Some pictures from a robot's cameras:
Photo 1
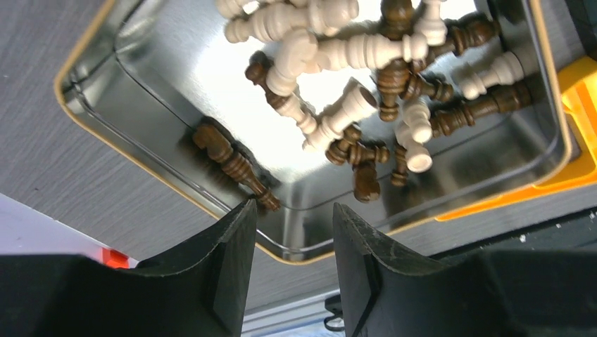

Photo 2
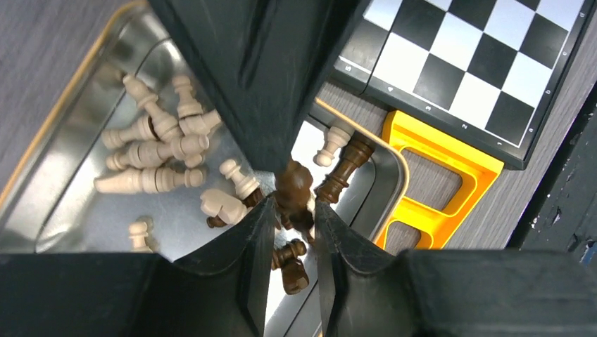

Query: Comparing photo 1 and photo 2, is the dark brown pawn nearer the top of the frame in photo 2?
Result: No
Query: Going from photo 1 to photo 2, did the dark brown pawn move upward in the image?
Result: No
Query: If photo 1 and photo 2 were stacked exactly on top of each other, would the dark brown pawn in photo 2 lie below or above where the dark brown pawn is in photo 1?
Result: Below
